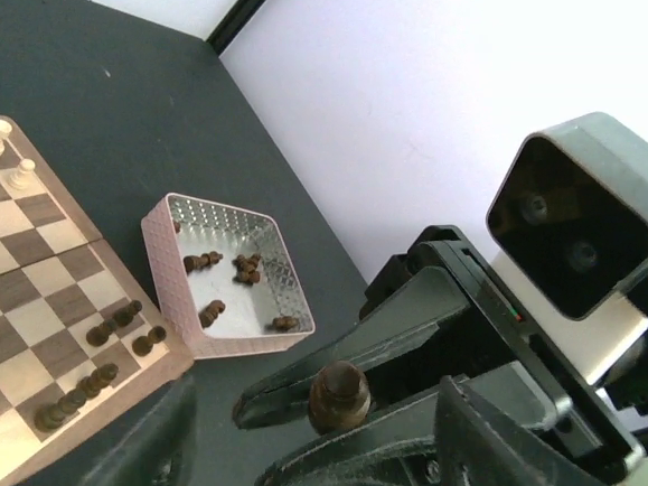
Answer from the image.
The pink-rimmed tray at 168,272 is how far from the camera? Approximately 434 mm.
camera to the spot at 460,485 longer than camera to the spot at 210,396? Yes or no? No.
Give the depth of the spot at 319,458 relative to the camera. Approximately 105 mm.
